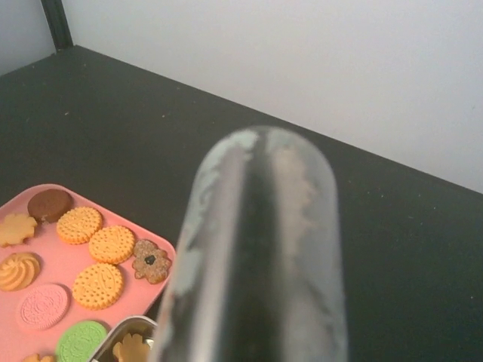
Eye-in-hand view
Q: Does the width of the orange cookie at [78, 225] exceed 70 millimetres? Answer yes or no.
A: no
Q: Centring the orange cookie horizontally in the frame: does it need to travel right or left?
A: right
